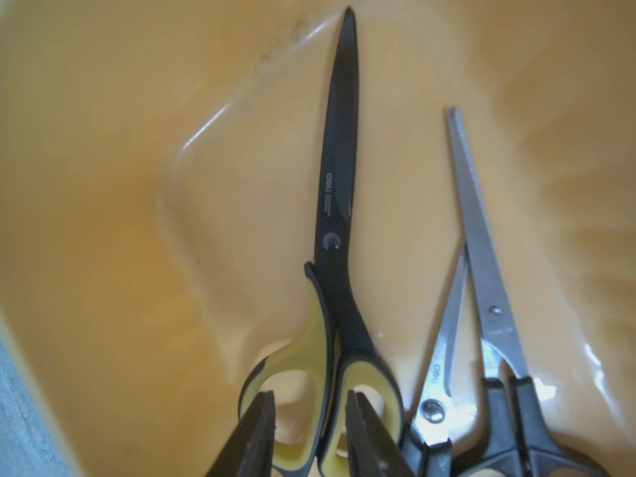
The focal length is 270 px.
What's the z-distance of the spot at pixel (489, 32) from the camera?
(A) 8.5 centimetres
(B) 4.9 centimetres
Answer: (A)
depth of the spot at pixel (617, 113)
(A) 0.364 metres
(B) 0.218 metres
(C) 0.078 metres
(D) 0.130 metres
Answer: (C)
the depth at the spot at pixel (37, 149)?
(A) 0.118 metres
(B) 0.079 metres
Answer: (B)
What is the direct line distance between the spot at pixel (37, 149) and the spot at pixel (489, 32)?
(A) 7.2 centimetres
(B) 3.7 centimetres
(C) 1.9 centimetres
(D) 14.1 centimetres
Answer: (D)
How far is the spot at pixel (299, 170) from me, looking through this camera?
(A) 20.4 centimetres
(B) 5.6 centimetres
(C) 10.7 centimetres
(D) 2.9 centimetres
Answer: (C)
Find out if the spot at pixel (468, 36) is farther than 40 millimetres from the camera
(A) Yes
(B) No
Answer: (A)
